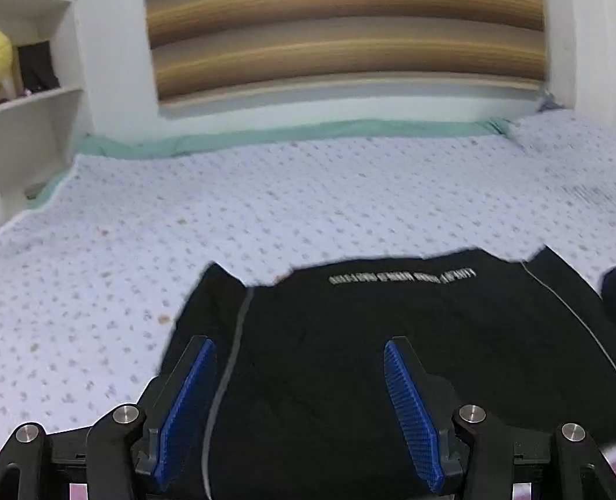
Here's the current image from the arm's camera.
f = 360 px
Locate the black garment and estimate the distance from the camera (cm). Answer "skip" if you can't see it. (369, 374), 36.0 centimeters
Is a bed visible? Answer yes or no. Yes.
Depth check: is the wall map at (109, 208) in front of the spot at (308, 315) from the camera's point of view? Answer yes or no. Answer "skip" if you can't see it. skip
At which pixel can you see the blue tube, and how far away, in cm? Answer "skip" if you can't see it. skip
